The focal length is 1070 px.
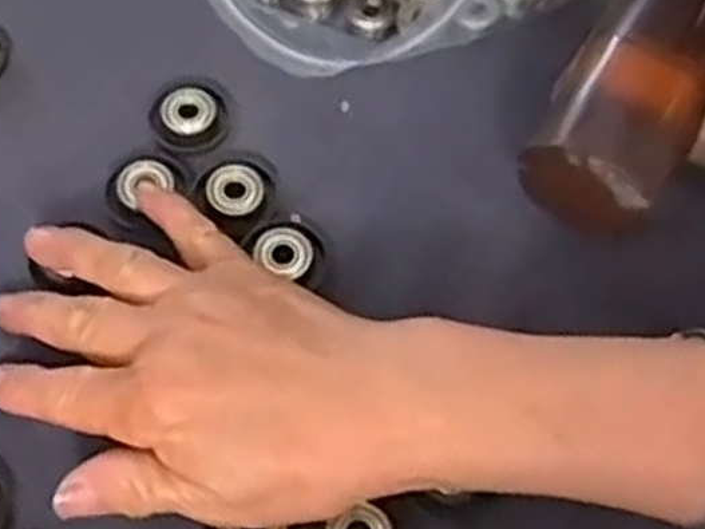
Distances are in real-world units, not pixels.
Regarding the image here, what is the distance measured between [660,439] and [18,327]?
220mm

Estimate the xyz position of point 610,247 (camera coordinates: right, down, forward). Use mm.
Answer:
(97, -7, 413)

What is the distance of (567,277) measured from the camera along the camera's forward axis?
416 mm

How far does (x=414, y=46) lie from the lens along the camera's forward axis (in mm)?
446

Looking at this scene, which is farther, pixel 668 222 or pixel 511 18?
pixel 511 18

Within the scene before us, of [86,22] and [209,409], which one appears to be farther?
[86,22]

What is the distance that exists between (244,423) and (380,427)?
4.1 cm

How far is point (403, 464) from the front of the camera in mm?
325

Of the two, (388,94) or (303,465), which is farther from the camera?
(388,94)

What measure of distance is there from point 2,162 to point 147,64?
0.076 m

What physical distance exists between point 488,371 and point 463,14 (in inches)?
7.24

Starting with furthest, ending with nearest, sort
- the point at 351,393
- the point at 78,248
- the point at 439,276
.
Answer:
1. the point at 439,276
2. the point at 78,248
3. the point at 351,393

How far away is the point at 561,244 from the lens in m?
0.416

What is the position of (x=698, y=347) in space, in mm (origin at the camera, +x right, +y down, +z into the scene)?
(105, 25, 337)

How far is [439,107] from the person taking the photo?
446 mm

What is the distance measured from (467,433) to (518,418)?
0.051ft

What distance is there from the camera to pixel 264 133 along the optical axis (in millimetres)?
434

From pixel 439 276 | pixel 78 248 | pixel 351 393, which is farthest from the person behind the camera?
pixel 439 276

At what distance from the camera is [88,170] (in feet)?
1.384

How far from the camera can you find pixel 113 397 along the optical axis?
335 mm

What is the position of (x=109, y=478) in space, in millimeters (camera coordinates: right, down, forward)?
(-77, 68, 336)

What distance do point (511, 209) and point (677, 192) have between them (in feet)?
0.201

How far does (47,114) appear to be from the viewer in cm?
43.5
